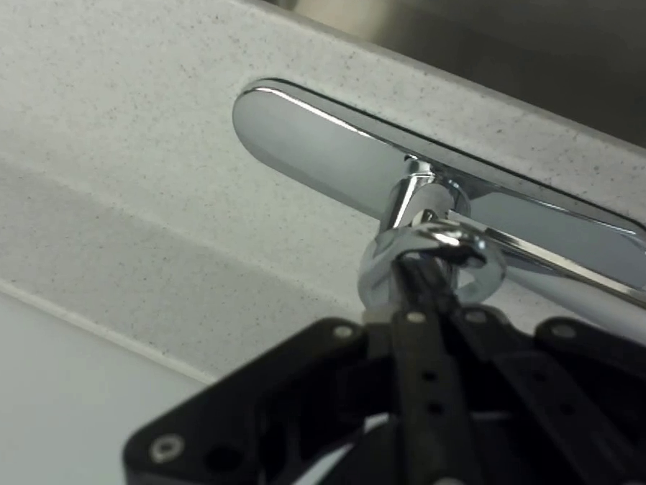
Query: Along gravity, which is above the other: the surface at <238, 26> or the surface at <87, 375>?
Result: surface at <87, 375>
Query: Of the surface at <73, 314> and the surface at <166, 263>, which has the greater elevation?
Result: surface at <73, 314>
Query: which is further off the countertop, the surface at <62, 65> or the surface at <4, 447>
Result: surface at <4, 447>
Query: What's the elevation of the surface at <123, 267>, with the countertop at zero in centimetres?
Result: 5.0
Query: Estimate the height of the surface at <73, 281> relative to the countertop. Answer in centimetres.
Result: 7.7
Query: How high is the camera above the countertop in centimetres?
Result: 25.5
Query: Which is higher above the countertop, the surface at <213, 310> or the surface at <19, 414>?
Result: surface at <19, 414>
